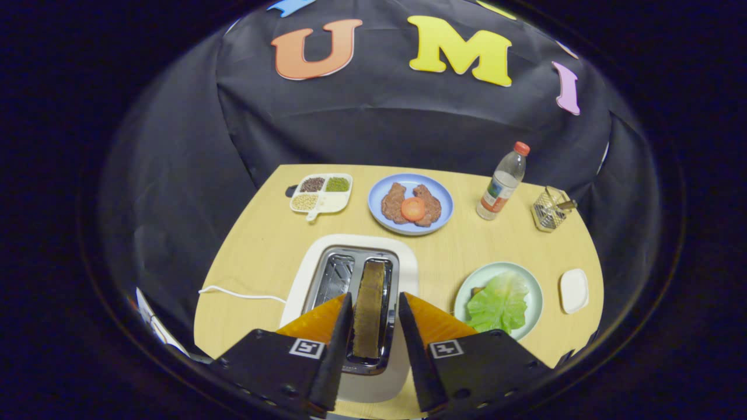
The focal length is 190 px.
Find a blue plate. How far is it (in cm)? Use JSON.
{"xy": [411, 179], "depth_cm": 51.0}
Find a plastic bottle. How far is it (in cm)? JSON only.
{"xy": [512, 167], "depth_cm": 30.3}
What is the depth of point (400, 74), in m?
0.429
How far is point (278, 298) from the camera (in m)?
0.291
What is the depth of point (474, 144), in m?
0.594
